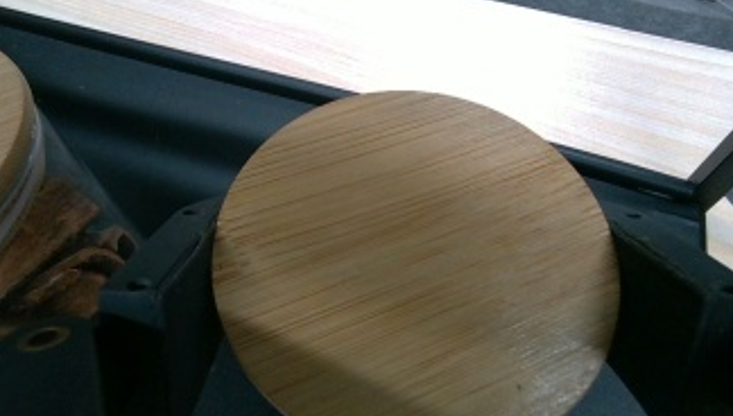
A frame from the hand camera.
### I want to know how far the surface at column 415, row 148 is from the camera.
0.094 m.

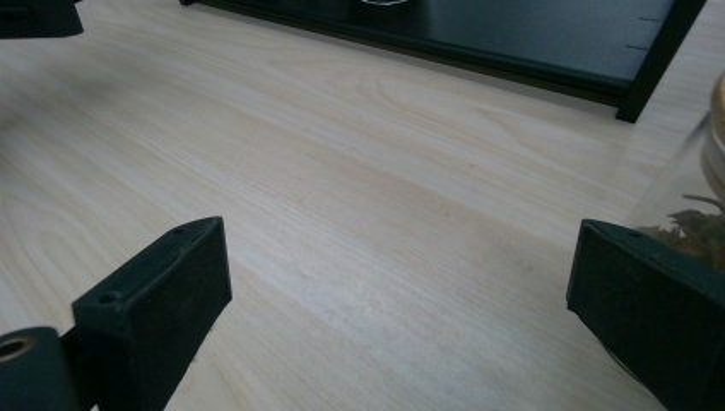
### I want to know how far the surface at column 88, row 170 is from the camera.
0.219 m.

